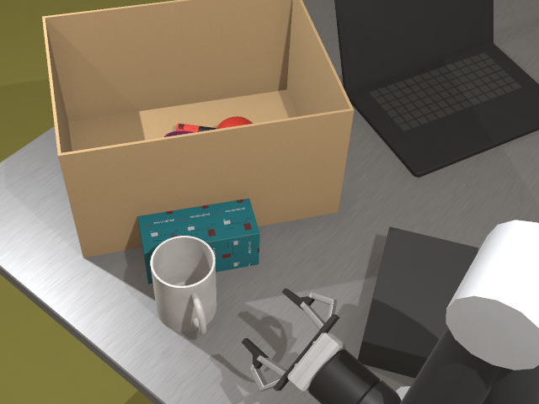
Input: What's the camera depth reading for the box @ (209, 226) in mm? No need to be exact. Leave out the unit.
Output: 1119
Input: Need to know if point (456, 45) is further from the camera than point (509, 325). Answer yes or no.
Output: yes
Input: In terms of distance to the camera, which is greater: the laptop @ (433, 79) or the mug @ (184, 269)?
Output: laptop
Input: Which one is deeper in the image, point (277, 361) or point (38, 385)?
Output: point (38, 385)
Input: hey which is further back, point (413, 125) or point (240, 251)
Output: point (413, 125)
